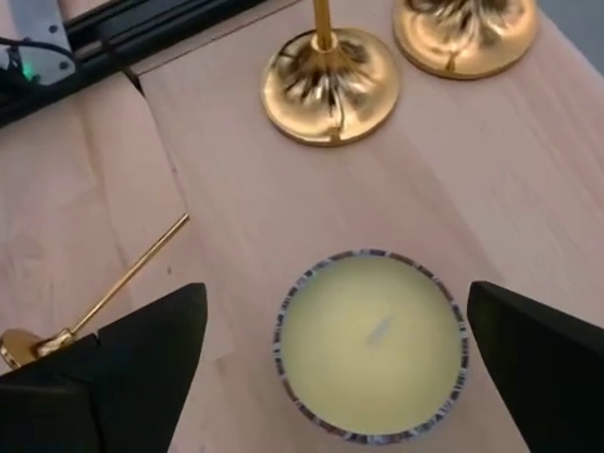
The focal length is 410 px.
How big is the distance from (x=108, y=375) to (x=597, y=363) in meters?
0.08

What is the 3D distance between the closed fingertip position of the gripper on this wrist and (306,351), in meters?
0.03

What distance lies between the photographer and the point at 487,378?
0.15 metres

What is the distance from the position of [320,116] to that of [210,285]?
0.629 ft

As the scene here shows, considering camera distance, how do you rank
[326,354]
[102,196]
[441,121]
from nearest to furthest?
[326,354], [441,121], [102,196]

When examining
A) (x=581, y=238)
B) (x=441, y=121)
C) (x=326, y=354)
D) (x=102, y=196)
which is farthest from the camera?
(x=102, y=196)

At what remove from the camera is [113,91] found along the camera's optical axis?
41.6 centimetres

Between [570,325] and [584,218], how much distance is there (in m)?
0.11

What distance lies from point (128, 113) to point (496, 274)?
14.58 inches

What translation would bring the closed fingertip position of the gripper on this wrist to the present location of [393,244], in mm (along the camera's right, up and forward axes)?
(28, 12, 60)

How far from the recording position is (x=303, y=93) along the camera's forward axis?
19.2 cm

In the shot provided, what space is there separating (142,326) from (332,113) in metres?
0.14

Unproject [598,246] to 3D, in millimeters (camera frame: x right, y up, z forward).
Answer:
(115, -8, 159)

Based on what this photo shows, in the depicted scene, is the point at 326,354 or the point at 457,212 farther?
the point at 457,212

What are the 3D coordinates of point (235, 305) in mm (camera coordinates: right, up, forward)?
(-28, -33, 170)

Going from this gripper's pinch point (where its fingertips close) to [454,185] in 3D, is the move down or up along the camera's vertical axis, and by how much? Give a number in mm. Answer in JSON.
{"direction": "up", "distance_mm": 37}

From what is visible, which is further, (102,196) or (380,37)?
(102,196)

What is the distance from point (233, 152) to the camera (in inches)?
7.68

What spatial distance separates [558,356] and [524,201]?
0.11 m

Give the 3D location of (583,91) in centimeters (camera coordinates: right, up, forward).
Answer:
(12.5, 6.0, 18.2)

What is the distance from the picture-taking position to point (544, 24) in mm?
196

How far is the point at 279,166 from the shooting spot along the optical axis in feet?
0.62

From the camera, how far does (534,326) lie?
0.263ft

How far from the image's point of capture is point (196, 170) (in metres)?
0.20

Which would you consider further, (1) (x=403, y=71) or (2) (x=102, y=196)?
(2) (x=102, y=196)

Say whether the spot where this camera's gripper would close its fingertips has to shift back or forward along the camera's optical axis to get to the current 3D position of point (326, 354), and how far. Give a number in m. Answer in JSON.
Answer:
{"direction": "forward", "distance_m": 0.021}

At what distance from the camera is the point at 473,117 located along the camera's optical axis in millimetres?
184
